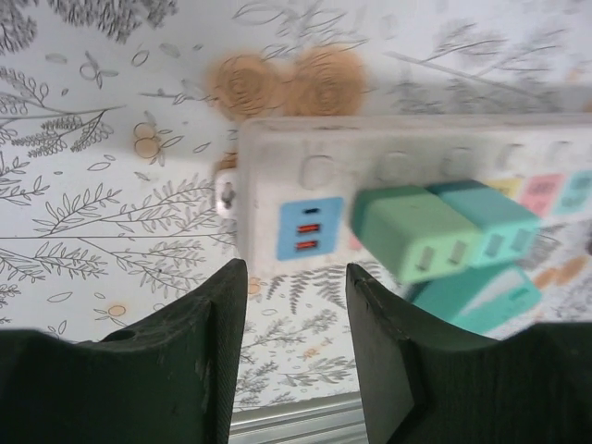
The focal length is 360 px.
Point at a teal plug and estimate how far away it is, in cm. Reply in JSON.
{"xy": [422, 240], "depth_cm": 14.9}
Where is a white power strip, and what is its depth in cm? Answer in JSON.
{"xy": [535, 157], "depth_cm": 22.0}
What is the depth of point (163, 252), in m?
0.195
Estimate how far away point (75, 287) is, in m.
0.187
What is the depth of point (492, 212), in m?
0.172
